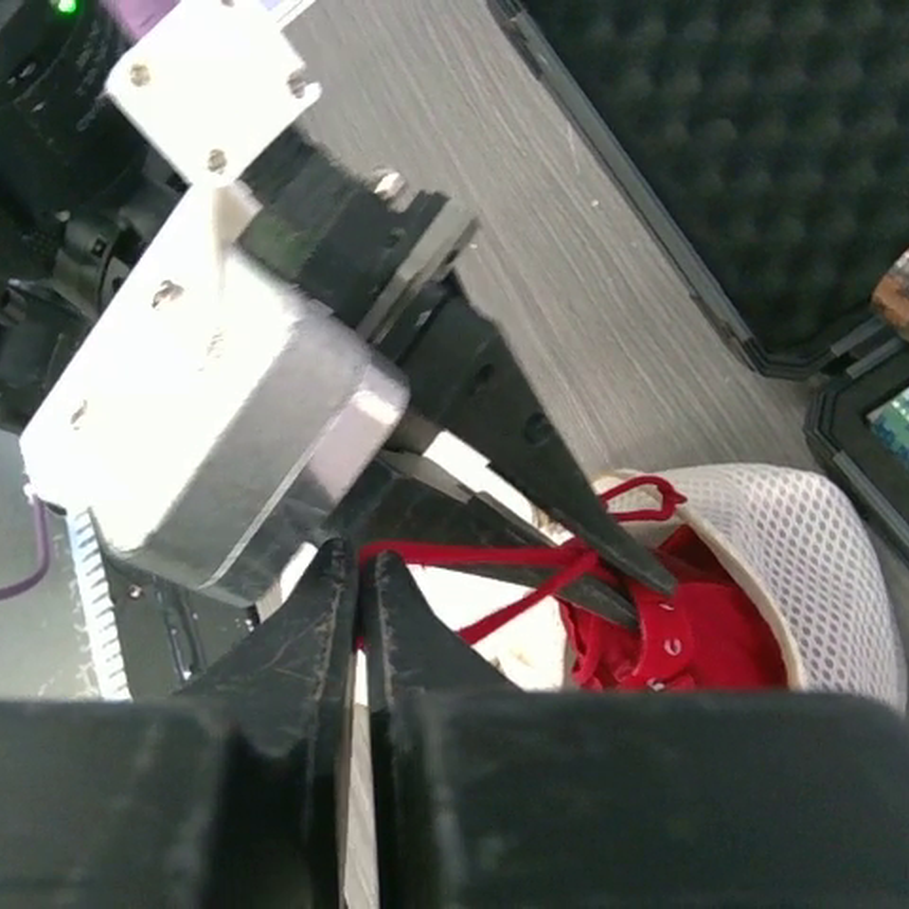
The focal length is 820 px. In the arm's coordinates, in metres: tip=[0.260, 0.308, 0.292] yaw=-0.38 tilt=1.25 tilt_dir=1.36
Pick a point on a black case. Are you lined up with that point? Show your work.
Black case: pixel (836, 124)
Spot straight below the gripper: (359, 563)
Offset right in the picture ≈ 0.115 m
Offset up in the picture ≈ 0.201 m
Picture right, in the arm's axes = (cos(yaw), sin(yaw)) = (cos(-0.38), sin(-0.38)) = (0.929, -0.371)
Picture up, in the arm's axes = (-sin(yaw), cos(yaw)) = (0.371, 0.929)
Move = offset right * picture right + offset up * picture up = 0.115 * (0.929, -0.371) + 0.201 * (0.371, 0.929) = (0.181, 0.144) m
Goal = tip + move = (0.260, 0.308) + (0.181, 0.144) = (0.441, 0.452) m
Distance to move = sqrt(0.181^2 + 0.144^2) = 0.231 m
Lined up (within 0.02 m)? 0.231 >= 0.02, so no
